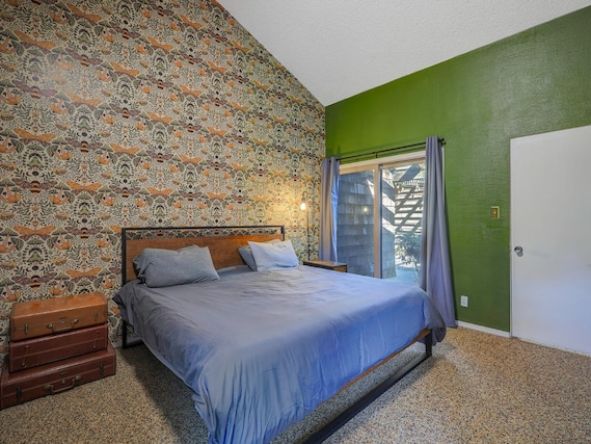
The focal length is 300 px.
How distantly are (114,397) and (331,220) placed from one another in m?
3.29

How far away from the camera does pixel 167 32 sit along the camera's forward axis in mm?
3296

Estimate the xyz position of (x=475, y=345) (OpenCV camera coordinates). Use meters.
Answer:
(1.73, 1.18, 2.81)

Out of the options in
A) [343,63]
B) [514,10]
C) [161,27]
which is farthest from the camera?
[343,63]

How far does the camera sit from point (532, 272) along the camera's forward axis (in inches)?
114

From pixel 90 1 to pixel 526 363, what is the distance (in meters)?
4.99

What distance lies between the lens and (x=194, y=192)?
346 centimetres

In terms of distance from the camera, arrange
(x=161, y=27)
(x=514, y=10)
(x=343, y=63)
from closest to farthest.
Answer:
(x=514, y=10) < (x=161, y=27) < (x=343, y=63)

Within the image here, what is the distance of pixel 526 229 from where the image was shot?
9.53 ft

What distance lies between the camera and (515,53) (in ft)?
9.67

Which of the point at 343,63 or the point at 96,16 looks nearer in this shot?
the point at 96,16

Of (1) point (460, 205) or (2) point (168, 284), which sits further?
(1) point (460, 205)

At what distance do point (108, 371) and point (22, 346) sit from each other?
1.90 feet

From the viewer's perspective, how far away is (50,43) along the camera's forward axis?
8.68ft

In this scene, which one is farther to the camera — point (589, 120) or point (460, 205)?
point (460, 205)

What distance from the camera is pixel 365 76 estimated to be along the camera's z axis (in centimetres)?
402

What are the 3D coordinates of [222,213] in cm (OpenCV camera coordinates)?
(-87, -10, 369)

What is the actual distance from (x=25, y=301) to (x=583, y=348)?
15.7 feet

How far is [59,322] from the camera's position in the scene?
2.24 m

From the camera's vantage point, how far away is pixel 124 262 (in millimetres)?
2968

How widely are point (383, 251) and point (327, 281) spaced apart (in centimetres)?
173

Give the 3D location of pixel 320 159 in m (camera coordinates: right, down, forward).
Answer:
(0.41, -1.00, 4.84)

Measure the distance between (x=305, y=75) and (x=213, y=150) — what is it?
1.88 metres
